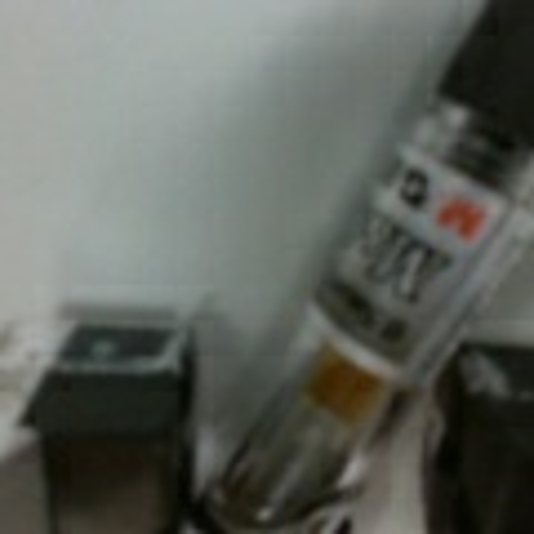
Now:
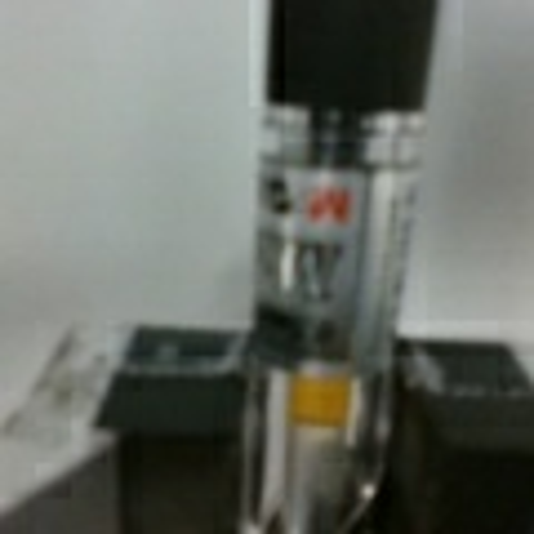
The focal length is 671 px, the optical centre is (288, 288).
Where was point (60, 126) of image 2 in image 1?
out of view
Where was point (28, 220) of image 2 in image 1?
out of view
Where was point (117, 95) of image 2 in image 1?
out of view
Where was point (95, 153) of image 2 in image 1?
out of view
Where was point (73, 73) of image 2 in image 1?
out of view
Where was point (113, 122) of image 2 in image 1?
out of view
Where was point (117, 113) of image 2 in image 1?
out of view
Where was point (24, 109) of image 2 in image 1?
out of view
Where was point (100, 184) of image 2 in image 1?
out of view
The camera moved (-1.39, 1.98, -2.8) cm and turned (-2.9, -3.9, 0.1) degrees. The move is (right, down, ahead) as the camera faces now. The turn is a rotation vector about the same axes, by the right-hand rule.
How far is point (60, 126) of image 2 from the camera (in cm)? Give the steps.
Match in image 1: out of view, so can't triangulate
Estimated depth ≈ 9.6 cm
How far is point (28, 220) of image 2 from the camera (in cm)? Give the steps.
Match in image 1: out of view, so can't triangulate
Estimated depth ≈ 10.2 cm
